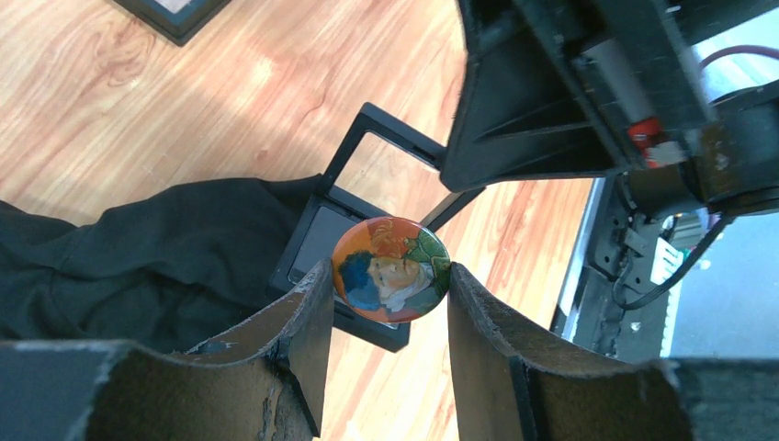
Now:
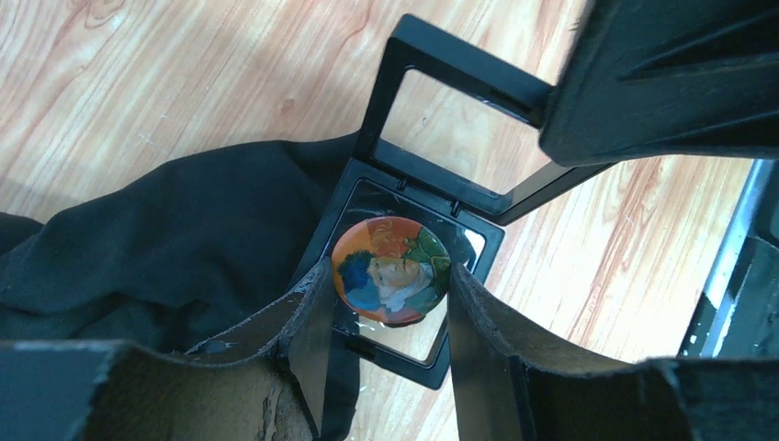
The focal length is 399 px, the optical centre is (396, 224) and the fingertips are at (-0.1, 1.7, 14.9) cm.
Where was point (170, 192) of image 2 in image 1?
[181, 203]
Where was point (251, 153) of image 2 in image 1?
[237, 184]
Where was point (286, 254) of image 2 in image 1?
[268, 256]
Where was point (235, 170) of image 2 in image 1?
[227, 194]
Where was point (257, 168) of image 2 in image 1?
[243, 194]
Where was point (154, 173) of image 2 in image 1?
[167, 191]
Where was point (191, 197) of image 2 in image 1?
[196, 209]
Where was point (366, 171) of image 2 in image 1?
[325, 202]
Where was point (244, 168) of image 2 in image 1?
[234, 193]
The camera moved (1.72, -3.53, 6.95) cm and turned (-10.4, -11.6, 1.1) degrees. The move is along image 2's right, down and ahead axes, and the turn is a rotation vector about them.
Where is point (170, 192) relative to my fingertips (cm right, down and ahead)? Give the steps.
Match in image 1: (181, 203)
Lens distortion: small
Without the rotation = (181, 203) rotated by (10.4, 11.6, -1.1) degrees = (272, 137)
Disparity in x = 272 - 170 = 102 px
Pixels from centre = 272 - 396 = -124 px
Depth = (focal length × move right - pixels from centre × move ahead) / disparity = (399 × 1.72 - (-124) × 6.95) / 102 = (686.28 - (-861.8)) / 102 = 1548.08 / 102 = 15.2 cm
Right of the camera = (x - centre x) × depth / focal length = (170 - 396) × 15.2 / 399 = -8.6 cm
Down from the camera = (y - centre y) × depth / focal length = (192 - 224) × 15.2 / 399 = -1.2 cm
From the fingertips = (right, down, depth) - fingertips = (-8.6, -1.2, 15.2) - (-0.1, 1.7, 14.9) = (-8.5, -2.9, 0.3) cm
Would the fingertips close on that exact spot? no
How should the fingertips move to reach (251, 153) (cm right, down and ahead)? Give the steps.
Match in image 1: (237, 184)
Lens distortion: small
Without the rotation = (237, 184) rotated by (10.4, 11.6, -1.1) degrees = (320, 115)
Disparity in x = 320 - 251 = 69 px
Pixels from centre = 320 - 396 = -76 px
Depth = (focal length × move right - pixels from centre × move ahead) / disparity = (399 × 1.72 - (-76) × 6.95) / 69 = (686.28 - (-528.2)) / 69 = 1214.48 / 69 = 17.6 cm
Right of the camera = (x - centre x) × depth / focal length = (251 - 396) × 17.6 / 399 = -6.4 cm
Down from the camera = (y - centre y) × depth / focal length = (153 - 224) × 17.6 / 399 = -3.1 cm
From the fingertips = (right, down, depth) - fingertips = (-6.4, -3.1, 17.6) - (-0.1, 1.7, 14.9) = (-6.3, -4.8, 2.7) cm
Would the fingertips close on that exact spot? no
